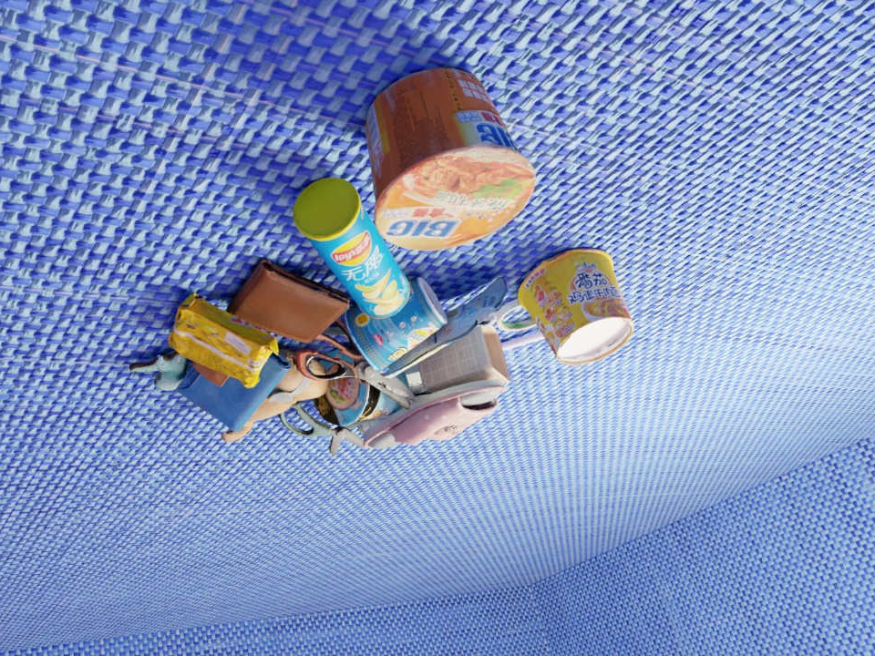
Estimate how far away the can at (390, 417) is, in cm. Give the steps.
Edge pixels: (360, 434), (429, 395)
Actual size ≈ 13.0 cm
Apparent size = √((429 - 360)² + (434 - 395)²) = 79 px
Focal length ≈ 840 px
Distance = focal length × actual size / apparent size = 840 × 13.0 / 79 = 138.2 cm
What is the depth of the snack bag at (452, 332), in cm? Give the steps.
Edge pixels: (386, 376), (507, 288)
Actual size ≈ 20.0 cm
Apparent size = √((507 - 386)² + (376 - 288)²) = 150 px
Distance = focal length × actual size / apparent size = 840 × 20.0 / 150 = 112.0 cm
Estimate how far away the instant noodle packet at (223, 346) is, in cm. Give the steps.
Edge pixels: (182, 302), (277, 353)
Actual size ≈ 13.1 cm
Apparent size = √((277 - 182)² + (353 - 302)²) = 108 px
Distance = focal length × actual size / apparent size = 840 × 13.1 / 108 = 101.9 cm
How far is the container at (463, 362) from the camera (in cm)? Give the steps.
Edge pixels: (419, 372), (503, 351)
Actual size ≈ 12.8 cm
Apparent size = √((503 - 419)² + (372 - 351)²) = 87 px
Distance = focal length × actual size / apparent size = 840 × 12.8 / 87 = 123.6 cm
